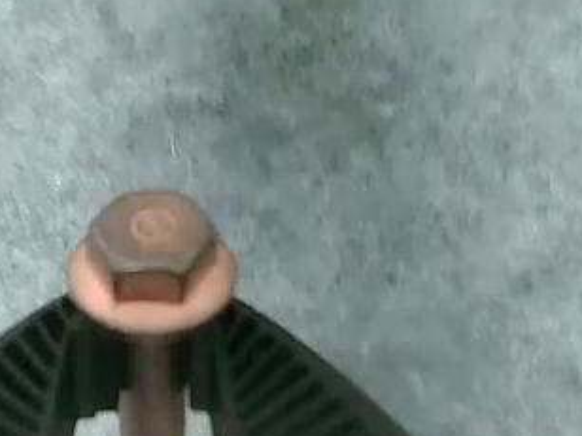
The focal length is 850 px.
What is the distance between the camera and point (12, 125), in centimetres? 23.4 cm
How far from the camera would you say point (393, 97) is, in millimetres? 239 mm
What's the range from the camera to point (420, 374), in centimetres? 23.7 cm
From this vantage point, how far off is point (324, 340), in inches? 9.3 in
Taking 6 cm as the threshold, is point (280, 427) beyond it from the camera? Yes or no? Yes
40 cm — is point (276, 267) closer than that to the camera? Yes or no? Yes
